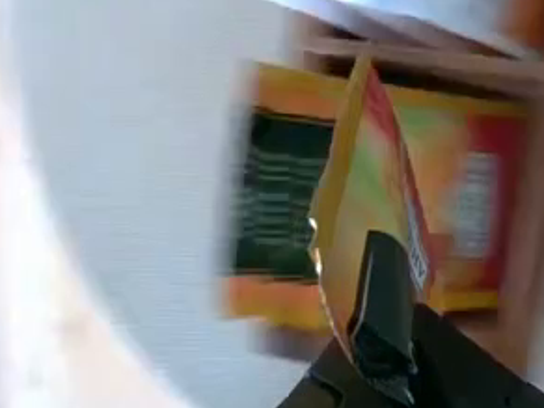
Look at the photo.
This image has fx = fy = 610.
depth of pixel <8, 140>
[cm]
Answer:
Around 25.5 cm
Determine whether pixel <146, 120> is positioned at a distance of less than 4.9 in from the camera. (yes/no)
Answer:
No
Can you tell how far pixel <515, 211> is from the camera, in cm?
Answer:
Around 15.9 cm
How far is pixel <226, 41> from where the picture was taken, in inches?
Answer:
Around 8.8 in
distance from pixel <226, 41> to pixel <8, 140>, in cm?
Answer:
Around 9.9 cm
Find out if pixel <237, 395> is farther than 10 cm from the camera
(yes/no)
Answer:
Yes
